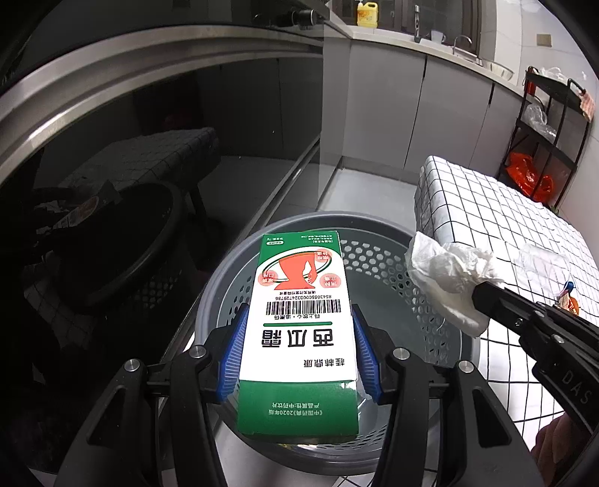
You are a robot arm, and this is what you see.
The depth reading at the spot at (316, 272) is 125 mm.
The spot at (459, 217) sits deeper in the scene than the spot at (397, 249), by 42 mm.
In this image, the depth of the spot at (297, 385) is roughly 82 mm.
